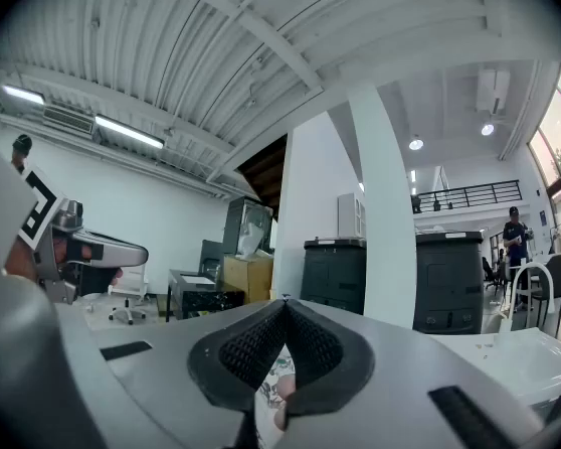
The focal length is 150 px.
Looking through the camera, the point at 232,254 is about 6.7 feet away.
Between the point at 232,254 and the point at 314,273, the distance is 4.2 feet.
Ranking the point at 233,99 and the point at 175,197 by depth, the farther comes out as the point at 175,197.
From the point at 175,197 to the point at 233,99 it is 8.7 feet.
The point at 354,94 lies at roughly 2.8 feet from the camera.
